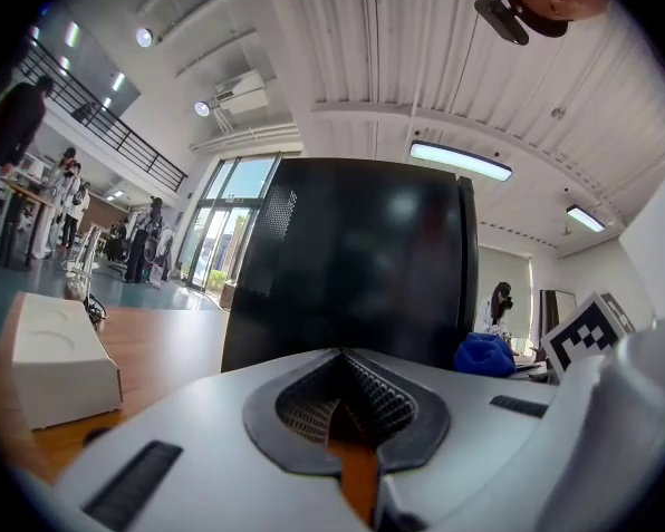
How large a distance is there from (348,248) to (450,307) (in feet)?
0.55

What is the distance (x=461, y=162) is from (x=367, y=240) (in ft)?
6.73

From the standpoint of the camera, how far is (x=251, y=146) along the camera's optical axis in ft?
14.04

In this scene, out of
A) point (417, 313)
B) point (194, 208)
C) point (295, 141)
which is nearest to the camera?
point (417, 313)

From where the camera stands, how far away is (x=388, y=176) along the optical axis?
0.26 metres

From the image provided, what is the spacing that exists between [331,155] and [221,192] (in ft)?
13.94

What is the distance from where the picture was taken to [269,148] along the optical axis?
434.4 centimetres

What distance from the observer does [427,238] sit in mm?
229

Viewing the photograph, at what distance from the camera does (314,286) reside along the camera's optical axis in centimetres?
24.3

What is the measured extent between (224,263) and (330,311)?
4.64 meters

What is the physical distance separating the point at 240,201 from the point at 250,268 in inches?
197.75

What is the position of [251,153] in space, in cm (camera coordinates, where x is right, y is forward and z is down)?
(-260.5, 456.9, -359.3)

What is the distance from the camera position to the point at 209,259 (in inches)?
159.84

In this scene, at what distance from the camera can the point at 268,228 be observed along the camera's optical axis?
28.2cm

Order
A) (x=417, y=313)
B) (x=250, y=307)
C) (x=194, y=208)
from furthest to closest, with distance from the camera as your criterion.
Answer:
1. (x=194, y=208)
2. (x=250, y=307)
3. (x=417, y=313)

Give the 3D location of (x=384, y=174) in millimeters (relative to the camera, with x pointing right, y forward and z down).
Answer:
(89, 265, -159)

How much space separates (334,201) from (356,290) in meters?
0.15

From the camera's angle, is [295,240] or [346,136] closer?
[295,240]

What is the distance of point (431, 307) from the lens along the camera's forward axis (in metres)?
0.21

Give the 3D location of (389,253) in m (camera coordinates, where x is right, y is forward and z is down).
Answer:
(0.082, 0.234, -0.018)

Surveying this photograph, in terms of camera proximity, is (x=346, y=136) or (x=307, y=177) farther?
(x=346, y=136)

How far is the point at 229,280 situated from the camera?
3.46 metres

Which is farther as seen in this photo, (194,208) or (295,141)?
(194,208)
